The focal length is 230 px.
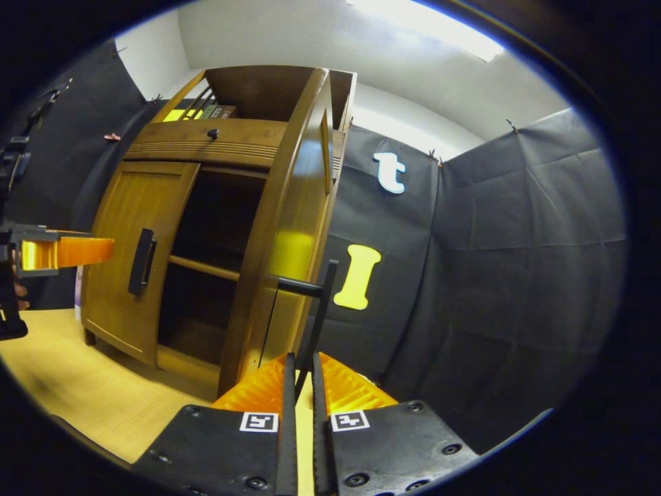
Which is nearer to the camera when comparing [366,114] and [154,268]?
[154,268]

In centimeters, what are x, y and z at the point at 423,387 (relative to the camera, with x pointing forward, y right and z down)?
(74.9, 45.4, 70.3)

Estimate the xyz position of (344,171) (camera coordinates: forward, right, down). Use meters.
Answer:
(1.014, 0.078, -0.419)

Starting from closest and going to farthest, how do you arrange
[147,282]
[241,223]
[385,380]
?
[147,282] < [241,223] < [385,380]

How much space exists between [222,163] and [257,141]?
9.3 cm

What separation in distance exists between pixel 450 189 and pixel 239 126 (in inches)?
43.02

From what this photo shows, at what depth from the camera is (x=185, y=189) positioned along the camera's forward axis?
1.199 ft

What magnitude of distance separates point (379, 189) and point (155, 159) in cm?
96.1

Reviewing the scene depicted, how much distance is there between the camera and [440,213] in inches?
43.02

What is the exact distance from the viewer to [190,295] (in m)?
0.68

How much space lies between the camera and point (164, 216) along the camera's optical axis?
0.35 m

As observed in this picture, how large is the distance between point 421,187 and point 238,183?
3.325 feet

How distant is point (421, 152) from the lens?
1.18 m

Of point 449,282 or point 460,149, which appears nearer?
point 449,282

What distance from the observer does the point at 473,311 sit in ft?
2.35

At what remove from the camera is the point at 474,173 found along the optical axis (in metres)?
0.91

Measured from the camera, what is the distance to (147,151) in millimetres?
358

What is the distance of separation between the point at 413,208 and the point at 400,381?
1.01 m

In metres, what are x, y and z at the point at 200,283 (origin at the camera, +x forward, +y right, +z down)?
(0.688, -0.472, 0.147)

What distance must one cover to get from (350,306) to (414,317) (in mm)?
353

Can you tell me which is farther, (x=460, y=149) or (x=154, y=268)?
(x=460, y=149)

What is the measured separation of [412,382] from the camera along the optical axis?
32.30 inches

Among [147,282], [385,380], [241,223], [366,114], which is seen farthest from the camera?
[366,114]
